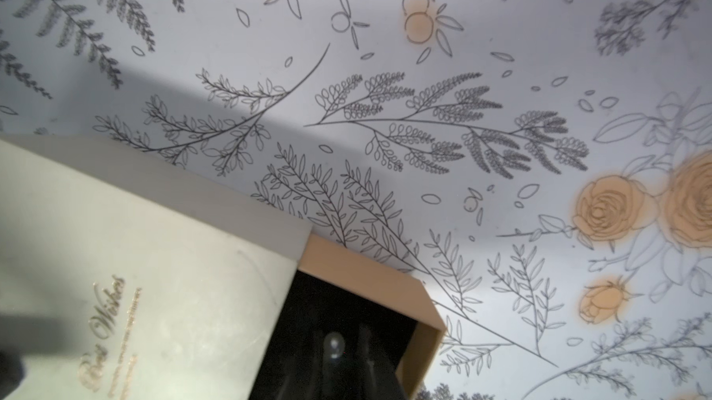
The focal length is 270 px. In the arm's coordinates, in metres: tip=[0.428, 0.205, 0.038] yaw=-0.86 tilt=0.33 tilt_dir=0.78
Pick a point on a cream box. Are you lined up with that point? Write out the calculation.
Cream box: at (133, 267)
Where the gripper would land: (339, 341)
Offset right in the image ≈ -0.062 m
Offset up in the image ≈ 0.031 m
Image right, in the arm's axes = (cos(yaw), sin(yaw)) = (cos(-0.86), sin(-0.86)) = (0.652, -0.758)
Image up, in the arm's axes = (-sin(yaw), cos(yaw)) = (0.758, 0.652)
Move = offset right × image right + offset up × image up = -0.062 × (0.652, -0.758) + 0.031 × (0.758, 0.652) = (-0.017, 0.067) m
Target = tip + move = (0.428, 0.205) + (-0.017, 0.067) = (0.411, 0.272) m
Length of the move = √((-0.017)² + 0.067²) = 0.069 m
Lined up (within 0.02 m)? 0.069 ≥ 0.02, so no
